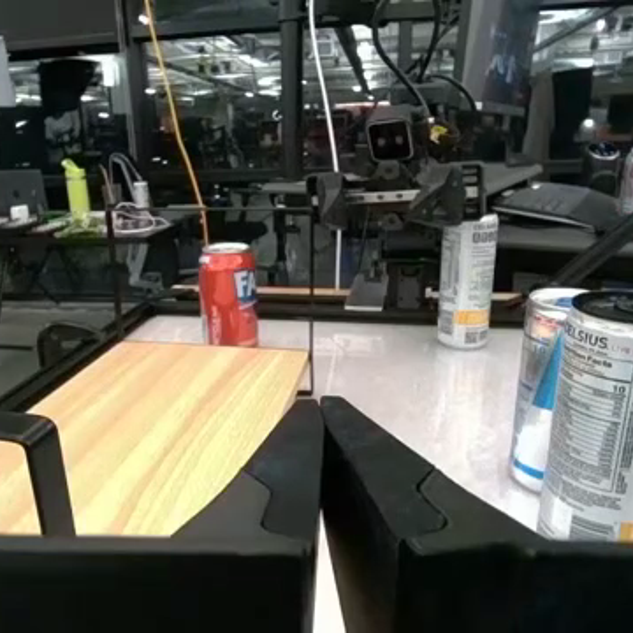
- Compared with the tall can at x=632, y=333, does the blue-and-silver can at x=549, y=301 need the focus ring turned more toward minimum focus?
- no
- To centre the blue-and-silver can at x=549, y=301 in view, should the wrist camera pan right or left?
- right
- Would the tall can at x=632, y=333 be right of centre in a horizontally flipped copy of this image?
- no
